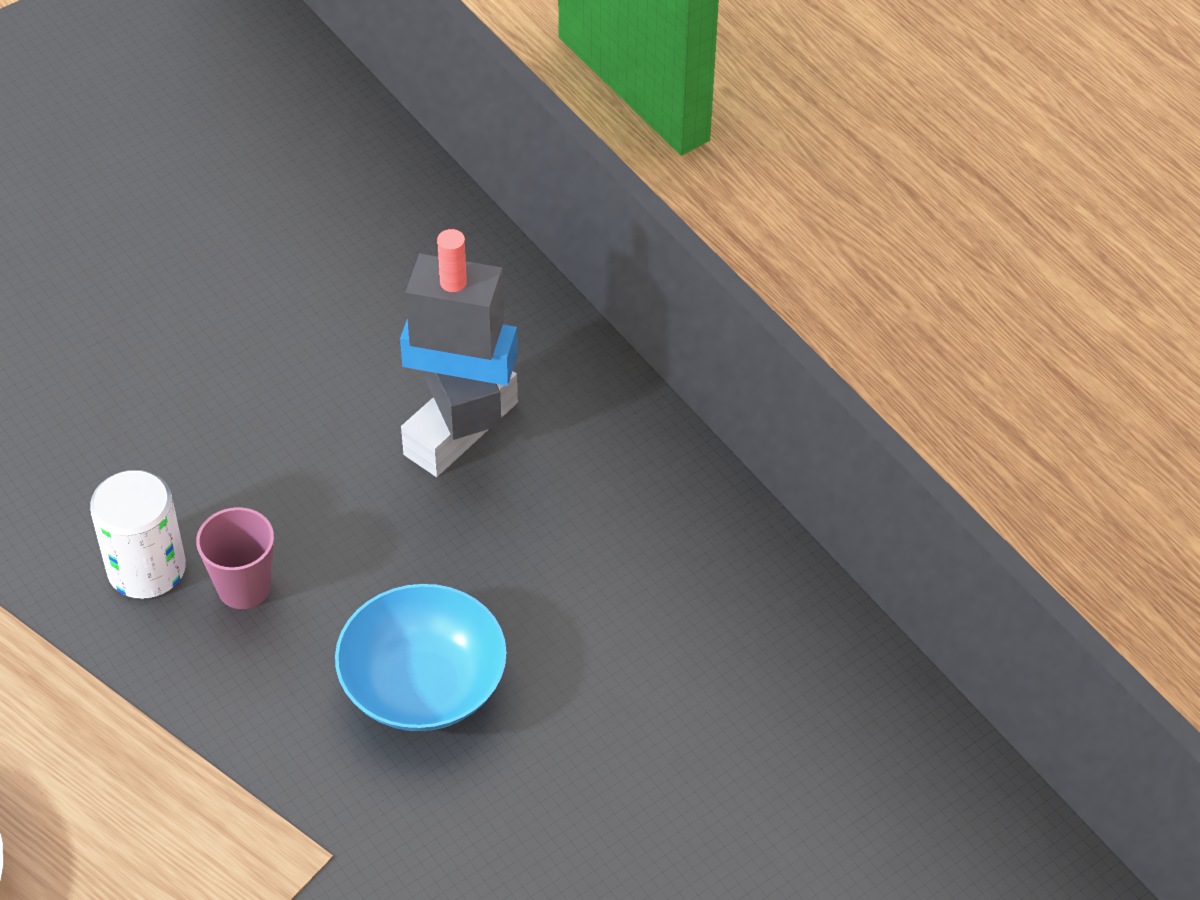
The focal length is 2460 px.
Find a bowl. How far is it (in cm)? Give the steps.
Pixel: (420, 657)
Edges: (335, 657), (505, 657)
Apparent size = 505 − 335 = 170 px
Actual size ≈ 15.3 cm
Distance from the camera = focal length × actual size / apparent size = 2460 × 15.3 / 170 = 221.4 cm
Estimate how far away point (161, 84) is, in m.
2.729
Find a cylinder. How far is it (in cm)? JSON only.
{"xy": [452, 260], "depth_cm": 222.3}
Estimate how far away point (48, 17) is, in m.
2.794
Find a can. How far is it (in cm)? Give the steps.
Pixel: (138, 534)
Edges: (124, 471), (151, 597)
Apparent size = √((151 − 124)² + (597 − 471)²) = 129 px
Actual size ≈ 12.5 cm
Distance from the camera = focal length × actual size / apparent size = 2460 × 12.5 / 129 = 238.4 cm
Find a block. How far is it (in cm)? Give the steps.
Pixel: (455, 312)
Edges: (406, 298), (503, 315)
Apparent size = √((503 − 406)² + (315 − 298)²) = 98 px
Actual size ≈ 9.2 cm
Distance from the camera = focal length × actual size / apparent size = 2460 × 9.2 / 98 = 230.9 cm
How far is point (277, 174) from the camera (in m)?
2.645
